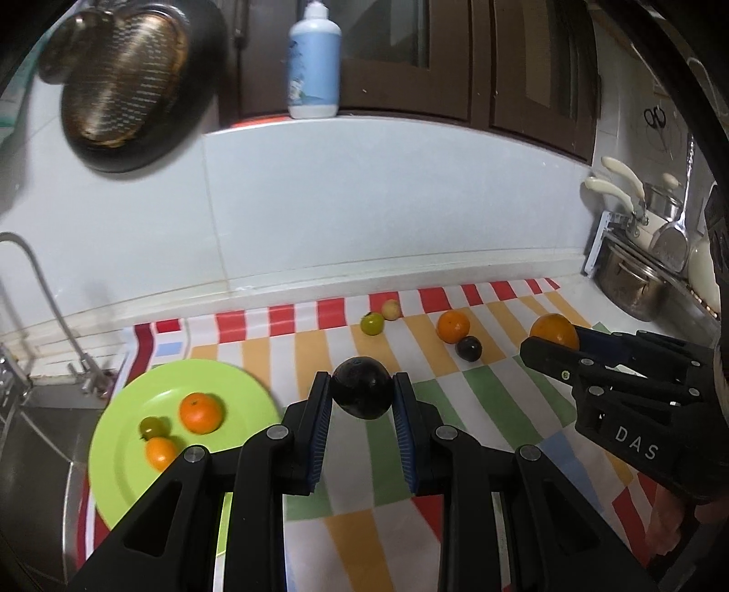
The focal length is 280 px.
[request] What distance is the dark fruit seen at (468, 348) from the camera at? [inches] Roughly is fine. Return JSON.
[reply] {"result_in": 12}
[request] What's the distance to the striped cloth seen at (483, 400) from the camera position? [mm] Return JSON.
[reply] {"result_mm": 264}
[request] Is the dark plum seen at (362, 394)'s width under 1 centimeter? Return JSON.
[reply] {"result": false}
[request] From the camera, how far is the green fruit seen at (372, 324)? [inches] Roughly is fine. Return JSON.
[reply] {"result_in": 13}
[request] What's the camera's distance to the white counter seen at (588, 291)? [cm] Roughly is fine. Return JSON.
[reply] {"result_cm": 45}
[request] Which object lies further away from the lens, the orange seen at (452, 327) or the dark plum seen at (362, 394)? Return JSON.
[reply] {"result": "orange"}
